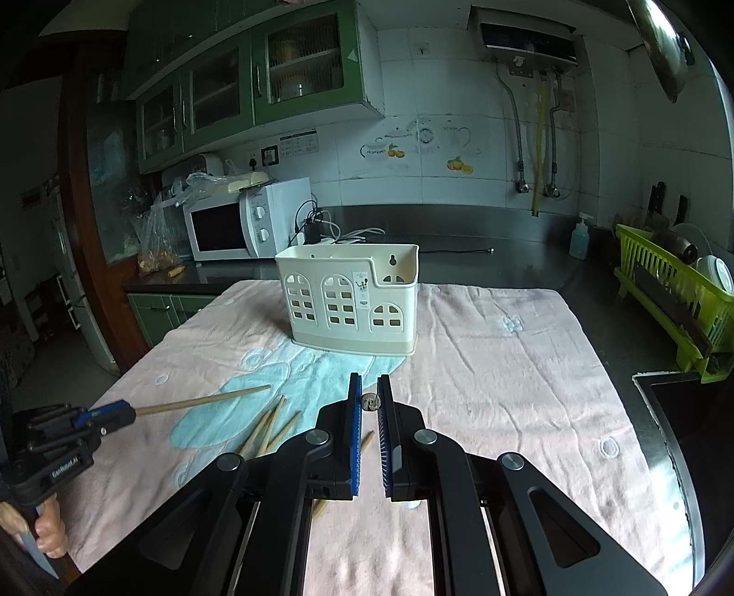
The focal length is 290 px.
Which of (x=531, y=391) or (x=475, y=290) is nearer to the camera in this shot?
(x=531, y=391)

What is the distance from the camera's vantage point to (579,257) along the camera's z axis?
0.78 metres

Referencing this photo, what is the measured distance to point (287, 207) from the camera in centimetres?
90.1

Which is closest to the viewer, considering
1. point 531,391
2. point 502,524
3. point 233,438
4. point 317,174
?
point 502,524

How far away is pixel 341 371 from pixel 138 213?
1407 millimetres

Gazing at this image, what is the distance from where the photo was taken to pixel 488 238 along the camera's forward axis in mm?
1016

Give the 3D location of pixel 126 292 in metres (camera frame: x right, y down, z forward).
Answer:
(-1.099, -0.040, 0.958)

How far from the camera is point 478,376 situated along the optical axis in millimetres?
337

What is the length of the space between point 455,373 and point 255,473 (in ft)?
1.05

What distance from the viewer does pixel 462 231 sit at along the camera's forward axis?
1.04 meters

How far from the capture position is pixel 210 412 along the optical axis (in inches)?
11.97

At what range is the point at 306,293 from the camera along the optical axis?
386mm

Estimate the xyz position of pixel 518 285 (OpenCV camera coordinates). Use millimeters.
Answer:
(360, -33, 609)

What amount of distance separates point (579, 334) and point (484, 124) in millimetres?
848

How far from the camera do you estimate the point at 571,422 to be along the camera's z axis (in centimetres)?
23.8

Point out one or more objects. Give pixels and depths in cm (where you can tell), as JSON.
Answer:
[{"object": "white microwave", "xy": [249, 224], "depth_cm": 84.1}, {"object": "holder", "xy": [350, 300], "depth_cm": 36.9}, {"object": "green dish rack", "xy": [671, 293]}]

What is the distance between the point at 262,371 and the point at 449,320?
309mm
